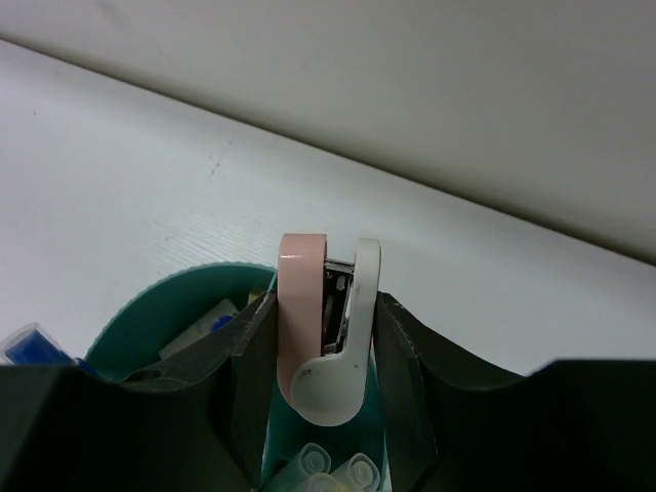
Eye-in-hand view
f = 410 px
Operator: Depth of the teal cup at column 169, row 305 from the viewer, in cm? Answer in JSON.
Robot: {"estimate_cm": 21.8}
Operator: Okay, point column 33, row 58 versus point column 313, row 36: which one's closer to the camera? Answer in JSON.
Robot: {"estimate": "point column 313, row 36"}
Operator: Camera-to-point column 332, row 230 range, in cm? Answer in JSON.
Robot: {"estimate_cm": 29.6}
